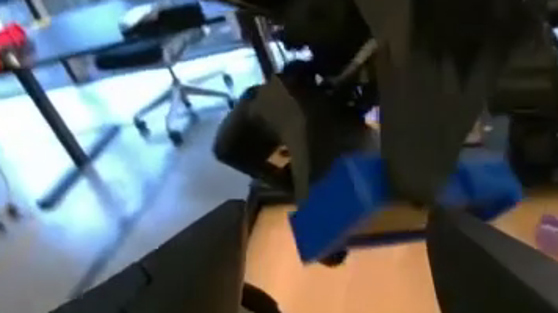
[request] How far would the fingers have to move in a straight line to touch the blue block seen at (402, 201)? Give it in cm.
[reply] 3.0 cm
